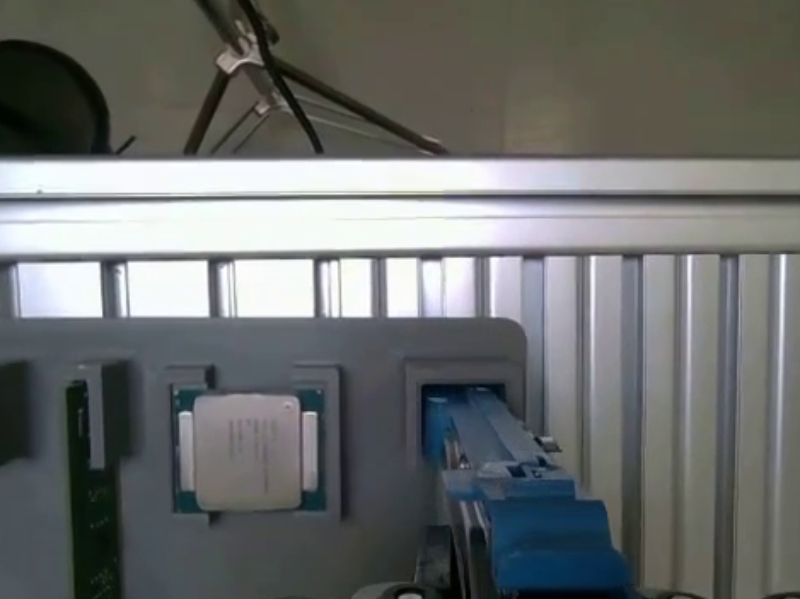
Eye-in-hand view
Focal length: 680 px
Before the grasp: does the square silver chip at (x=248, y=446) fit within a 0.02 meters grip aperture?
A) No
B) Yes
A)

The square silver chip at (x=248, y=446) to the narrow green memory board at (x=92, y=488), how far?
A) 0.016 meters
B) 0.029 meters
C) 0.054 meters
D) 0.009 meters
C)

